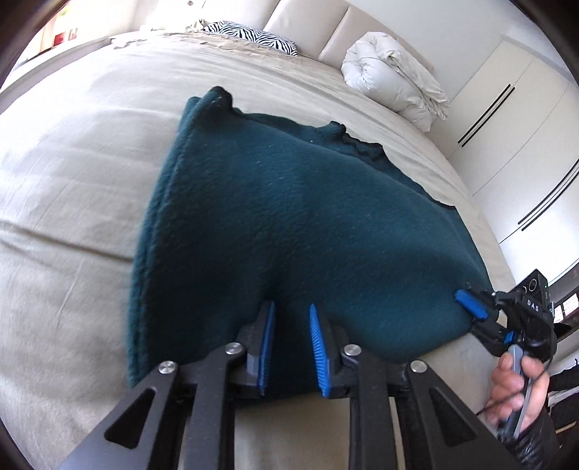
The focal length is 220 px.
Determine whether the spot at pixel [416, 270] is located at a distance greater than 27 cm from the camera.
No
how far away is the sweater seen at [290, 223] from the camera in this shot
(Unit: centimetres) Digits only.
13.3
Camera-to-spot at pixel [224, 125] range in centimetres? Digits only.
15.8
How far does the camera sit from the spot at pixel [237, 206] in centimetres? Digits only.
12.3
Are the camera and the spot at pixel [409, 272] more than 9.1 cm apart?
Yes
